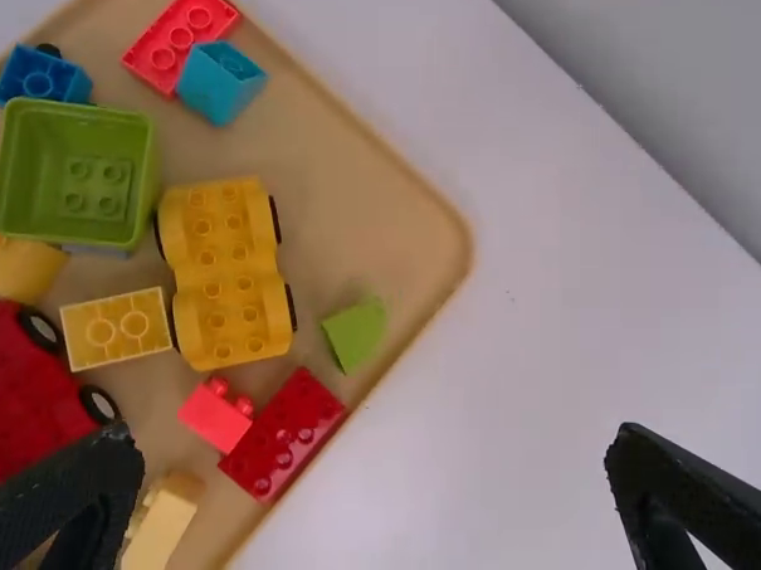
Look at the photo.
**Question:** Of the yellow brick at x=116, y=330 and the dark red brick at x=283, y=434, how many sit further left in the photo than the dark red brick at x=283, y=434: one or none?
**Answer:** One.

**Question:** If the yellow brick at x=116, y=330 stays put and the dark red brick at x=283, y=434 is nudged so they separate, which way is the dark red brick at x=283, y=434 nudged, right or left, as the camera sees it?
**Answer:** Right.

